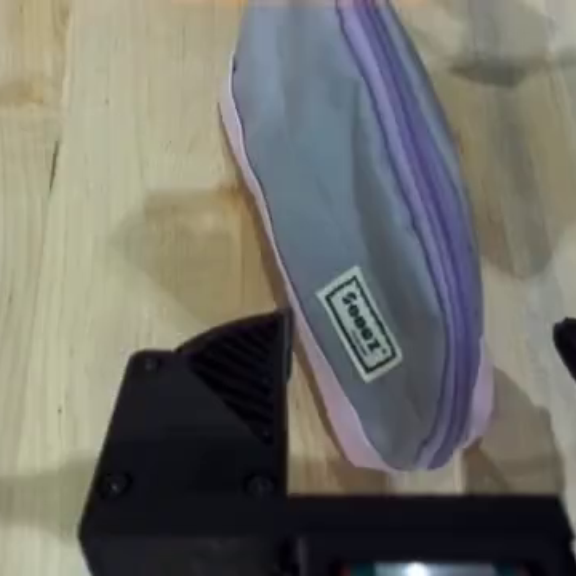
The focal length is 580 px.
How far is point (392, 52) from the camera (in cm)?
21.1
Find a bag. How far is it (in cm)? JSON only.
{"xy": [340, 138], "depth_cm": 21.5}
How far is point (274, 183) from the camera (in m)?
0.246
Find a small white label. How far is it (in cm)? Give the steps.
Location: (375, 352)
Edges: (336, 278), (385, 371)
Size in pixels = sqrt((385 - 336)^2 + (371 - 278)^2) = 105 px
Actual size ≈ 3.8 cm
Depth = focal length * actual size / size in pixels = 580 * 3.8 / 105 = 21.0 cm
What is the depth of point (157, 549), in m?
0.099
